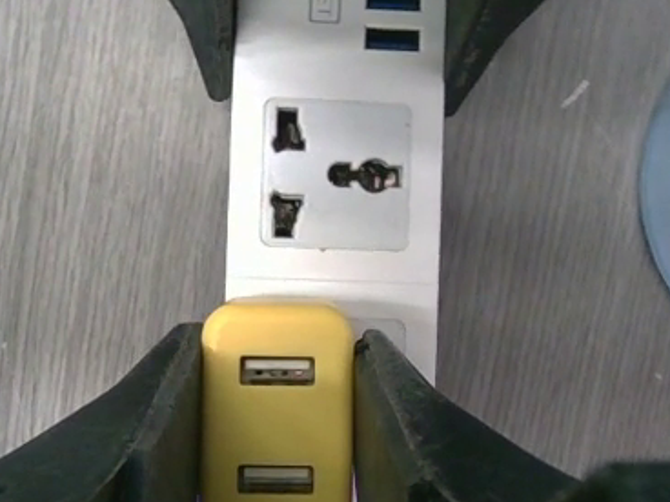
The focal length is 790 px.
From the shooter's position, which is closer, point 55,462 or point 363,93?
point 55,462

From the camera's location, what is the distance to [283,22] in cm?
17.8

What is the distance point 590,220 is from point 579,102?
0.107ft

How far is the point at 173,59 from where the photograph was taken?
213 mm

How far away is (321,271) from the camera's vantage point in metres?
0.177

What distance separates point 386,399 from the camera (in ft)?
0.347

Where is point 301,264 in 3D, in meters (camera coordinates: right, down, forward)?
(-0.008, 0.003, 0.177)

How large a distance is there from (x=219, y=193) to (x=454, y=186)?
0.065 m

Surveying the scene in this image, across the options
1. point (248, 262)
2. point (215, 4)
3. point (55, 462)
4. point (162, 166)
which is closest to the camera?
point (55, 462)

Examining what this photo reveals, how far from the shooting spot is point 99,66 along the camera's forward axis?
0.698 feet

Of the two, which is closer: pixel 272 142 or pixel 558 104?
pixel 272 142

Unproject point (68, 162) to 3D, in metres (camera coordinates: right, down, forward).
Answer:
(-0.074, -0.025, 0.215)

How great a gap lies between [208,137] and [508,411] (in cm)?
11.5

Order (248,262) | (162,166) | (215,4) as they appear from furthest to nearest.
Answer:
(162,166)
(248,262)
(215,4)

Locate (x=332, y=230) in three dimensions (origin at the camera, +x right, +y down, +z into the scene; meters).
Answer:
(-0.001, -0.005, 0.178)

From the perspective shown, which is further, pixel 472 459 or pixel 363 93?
pixel 363 93

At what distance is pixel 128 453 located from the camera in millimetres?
85

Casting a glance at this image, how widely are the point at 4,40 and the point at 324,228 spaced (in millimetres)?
108

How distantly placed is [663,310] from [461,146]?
0.242 ft

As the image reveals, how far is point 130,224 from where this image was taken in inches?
8.58

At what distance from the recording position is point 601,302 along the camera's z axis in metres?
0.226

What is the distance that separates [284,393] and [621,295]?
0.428 ft

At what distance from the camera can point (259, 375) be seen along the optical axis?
130 mm
